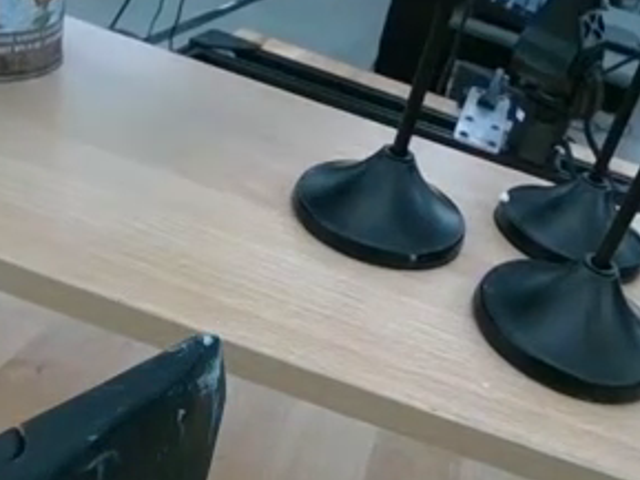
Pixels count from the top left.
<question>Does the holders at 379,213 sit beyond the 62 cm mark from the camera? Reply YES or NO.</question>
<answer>NO.</answer>
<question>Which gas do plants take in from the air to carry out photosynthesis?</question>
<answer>Plants take in carbon dioxide for photosynthesis.</answer>
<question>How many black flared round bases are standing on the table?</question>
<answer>There are three black flared round bases on the table.</answer>
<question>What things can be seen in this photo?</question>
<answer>A wooden table, black stands with round bases, part of a patterned round container, a dark gripper finger, and some black equipment with a metal plate and cables.</answer>
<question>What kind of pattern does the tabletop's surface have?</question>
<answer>A light wood grain</answer>
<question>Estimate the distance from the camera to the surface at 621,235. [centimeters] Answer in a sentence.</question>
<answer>Along the camera's viewing axis, the surface at 621,235 is 22 cm out.</answer>
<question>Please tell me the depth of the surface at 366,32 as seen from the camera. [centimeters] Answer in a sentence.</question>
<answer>The distance from the camera to the surface at 366,32 is 353 cm.</answer>
